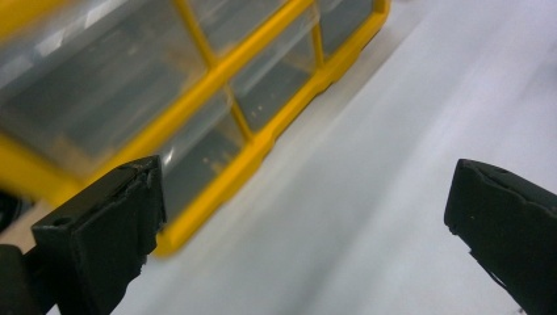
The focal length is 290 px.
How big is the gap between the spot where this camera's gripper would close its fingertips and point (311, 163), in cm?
18.1

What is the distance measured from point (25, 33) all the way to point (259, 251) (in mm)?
213

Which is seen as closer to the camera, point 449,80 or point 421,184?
point 421,184

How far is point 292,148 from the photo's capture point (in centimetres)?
30.8

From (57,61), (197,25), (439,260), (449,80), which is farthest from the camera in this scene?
(449,80)

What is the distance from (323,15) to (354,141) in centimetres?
12.8

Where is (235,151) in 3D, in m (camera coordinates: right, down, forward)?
(-0.042, -0.006, 0.283)

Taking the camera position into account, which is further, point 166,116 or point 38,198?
point 166,116

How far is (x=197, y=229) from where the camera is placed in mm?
280

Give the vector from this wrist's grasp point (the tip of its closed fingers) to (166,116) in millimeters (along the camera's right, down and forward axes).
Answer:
(-87, -36, 83)

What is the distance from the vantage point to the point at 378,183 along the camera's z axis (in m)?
0.266

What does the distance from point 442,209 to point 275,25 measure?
0.209 metres

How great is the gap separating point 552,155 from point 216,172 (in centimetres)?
29.9

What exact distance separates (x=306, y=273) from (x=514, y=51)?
33.2cm

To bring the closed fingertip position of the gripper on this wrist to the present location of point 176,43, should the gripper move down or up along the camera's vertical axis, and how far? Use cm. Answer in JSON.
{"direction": "up", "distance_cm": 8.2}

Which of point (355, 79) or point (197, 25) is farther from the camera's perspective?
point (355, 79)

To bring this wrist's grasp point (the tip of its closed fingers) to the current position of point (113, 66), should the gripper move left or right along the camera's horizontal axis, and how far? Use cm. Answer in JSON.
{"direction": "left", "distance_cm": 10.4}

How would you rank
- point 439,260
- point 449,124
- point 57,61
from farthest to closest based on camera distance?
1. point 449,124
2. point 439,260
3. point 57,61

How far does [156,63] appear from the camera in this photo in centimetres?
18.1

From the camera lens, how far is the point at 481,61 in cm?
31.9

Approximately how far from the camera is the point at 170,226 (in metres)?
0.254

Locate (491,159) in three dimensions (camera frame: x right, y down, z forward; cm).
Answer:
(19.3, 0.1, 25.6)

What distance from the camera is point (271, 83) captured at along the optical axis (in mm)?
274

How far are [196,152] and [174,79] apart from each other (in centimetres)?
6.6

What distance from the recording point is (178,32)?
18.3 centimetres

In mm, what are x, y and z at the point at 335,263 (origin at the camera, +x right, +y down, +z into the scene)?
(47, 87, 236)

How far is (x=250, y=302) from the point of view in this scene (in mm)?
233
